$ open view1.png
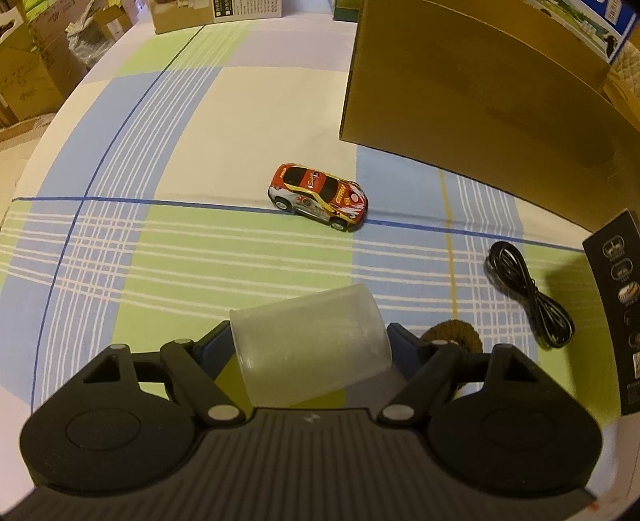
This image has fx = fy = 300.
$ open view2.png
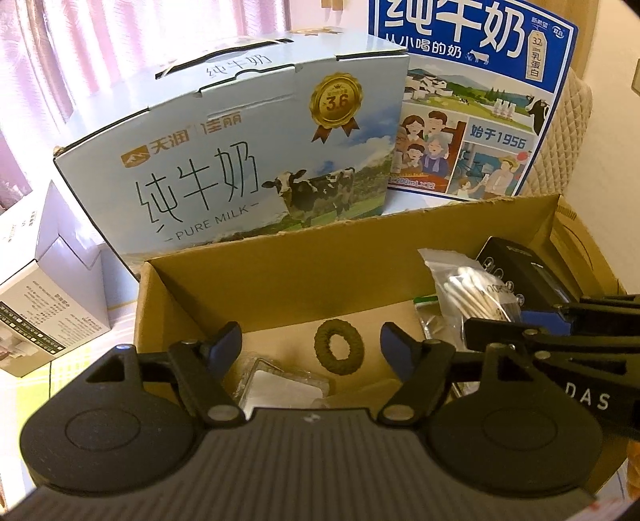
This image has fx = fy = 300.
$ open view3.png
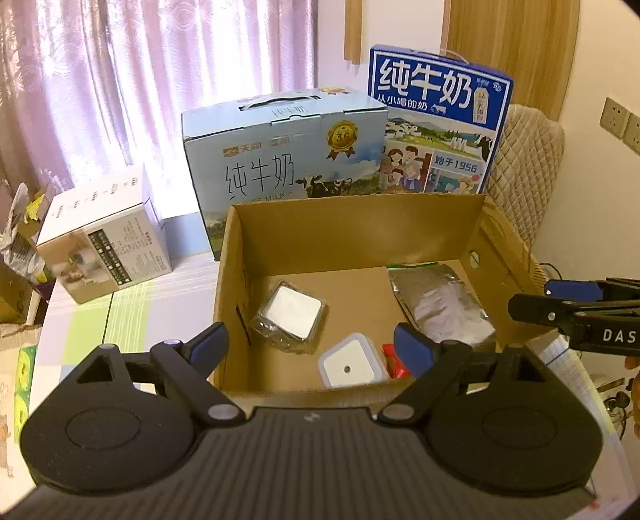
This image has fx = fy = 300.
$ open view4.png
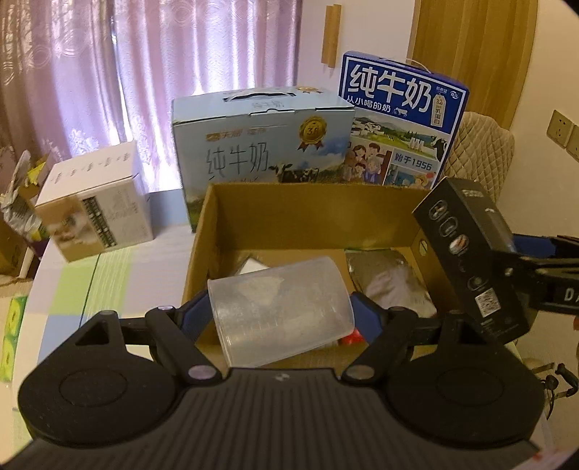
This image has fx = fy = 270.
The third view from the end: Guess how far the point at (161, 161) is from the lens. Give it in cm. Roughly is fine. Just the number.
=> 17
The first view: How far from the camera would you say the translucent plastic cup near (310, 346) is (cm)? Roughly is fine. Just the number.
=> 13
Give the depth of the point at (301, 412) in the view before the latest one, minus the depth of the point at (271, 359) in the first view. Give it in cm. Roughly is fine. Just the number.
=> -6
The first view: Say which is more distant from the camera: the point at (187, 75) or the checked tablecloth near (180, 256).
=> point at (187, 75)
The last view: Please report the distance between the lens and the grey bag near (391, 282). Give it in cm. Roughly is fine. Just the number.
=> 33
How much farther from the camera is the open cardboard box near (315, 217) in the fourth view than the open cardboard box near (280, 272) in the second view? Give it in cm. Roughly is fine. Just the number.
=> 18
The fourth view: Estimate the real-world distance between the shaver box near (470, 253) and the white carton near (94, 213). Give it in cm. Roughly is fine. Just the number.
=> 45
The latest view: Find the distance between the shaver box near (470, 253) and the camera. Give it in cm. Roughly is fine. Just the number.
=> 15
